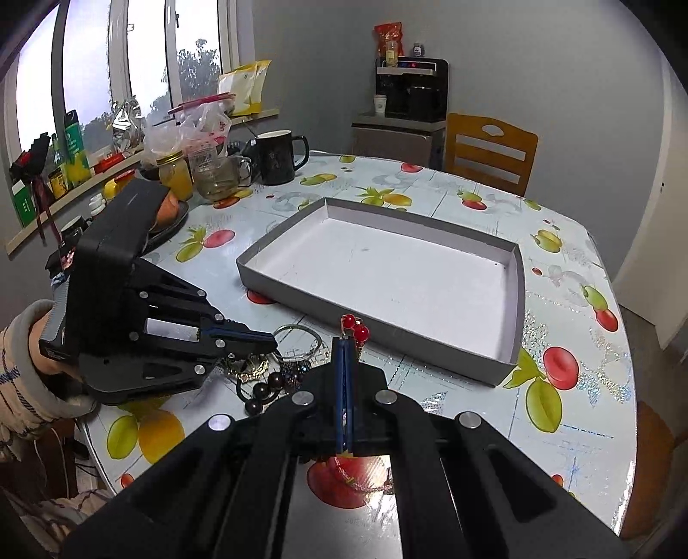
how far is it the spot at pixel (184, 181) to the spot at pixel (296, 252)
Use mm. Straight line: 411 millimetres.
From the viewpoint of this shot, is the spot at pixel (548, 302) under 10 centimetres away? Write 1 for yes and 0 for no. 0
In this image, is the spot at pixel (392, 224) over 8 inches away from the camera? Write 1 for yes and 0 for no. 1
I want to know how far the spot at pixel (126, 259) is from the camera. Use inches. It's 3.0 inches away.
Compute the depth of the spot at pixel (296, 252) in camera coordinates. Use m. Depth: 0.345 metres.
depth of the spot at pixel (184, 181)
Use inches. It's roughly 20.4 inches from the lens.
